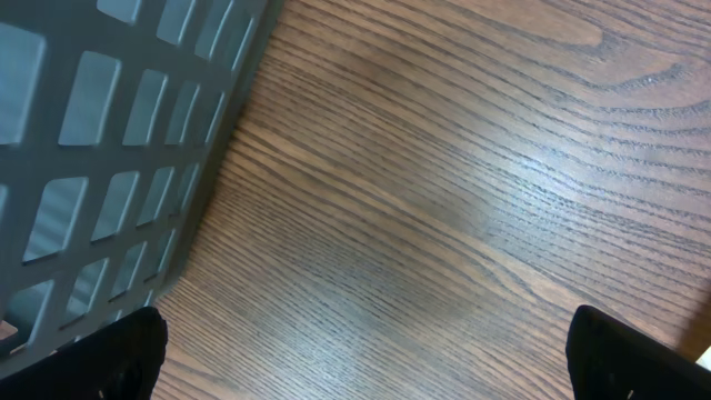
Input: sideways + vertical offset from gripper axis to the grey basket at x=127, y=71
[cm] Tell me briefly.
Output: Jog 7.7 centimetres to the left and 5.8 centimetres up.
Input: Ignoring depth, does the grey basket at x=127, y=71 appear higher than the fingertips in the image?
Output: Yes.
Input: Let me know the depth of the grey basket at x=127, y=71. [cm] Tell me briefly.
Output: Estimated at 12.1 centimetres.
